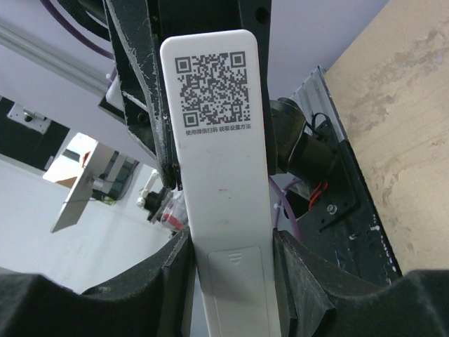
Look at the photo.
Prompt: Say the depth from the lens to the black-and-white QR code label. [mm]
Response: 106

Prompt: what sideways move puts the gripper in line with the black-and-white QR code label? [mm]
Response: left by 8

